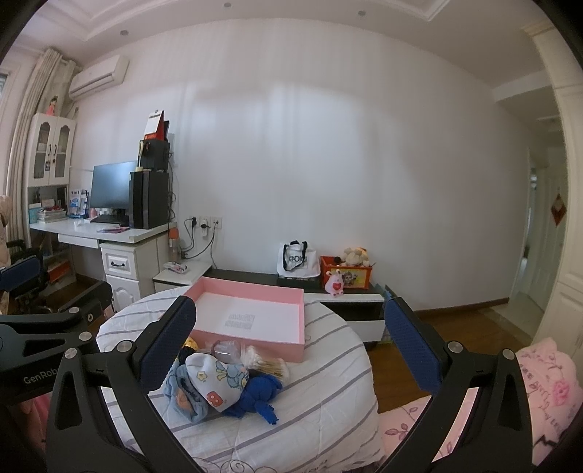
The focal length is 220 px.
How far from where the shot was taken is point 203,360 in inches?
10.45

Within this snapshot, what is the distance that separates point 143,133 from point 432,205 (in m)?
2.488

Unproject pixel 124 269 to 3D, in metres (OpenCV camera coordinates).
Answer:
(-0.982, 0.210, 1.062)

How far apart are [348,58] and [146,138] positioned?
1663 millimetres

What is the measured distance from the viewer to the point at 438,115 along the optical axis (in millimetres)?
1456

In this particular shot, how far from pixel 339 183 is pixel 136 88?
2.009 meters

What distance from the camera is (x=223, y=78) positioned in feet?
4.577

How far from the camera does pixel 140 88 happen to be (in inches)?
53.92

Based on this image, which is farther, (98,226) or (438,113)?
(438,113)

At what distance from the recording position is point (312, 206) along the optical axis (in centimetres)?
158.3

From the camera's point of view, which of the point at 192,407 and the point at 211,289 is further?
the point at 211,289

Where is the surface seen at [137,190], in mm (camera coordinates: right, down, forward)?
(-971, -280, 1188)

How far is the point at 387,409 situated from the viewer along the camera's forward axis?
2.753 ft

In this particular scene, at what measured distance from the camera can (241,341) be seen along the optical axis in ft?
1.165

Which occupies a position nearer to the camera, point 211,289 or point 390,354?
point 211,289

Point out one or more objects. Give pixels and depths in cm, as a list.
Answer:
- dark blue plush (260, 395): 25.2 cm

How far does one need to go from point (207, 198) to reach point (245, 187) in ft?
0.967

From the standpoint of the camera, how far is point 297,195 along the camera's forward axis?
5.142 ft
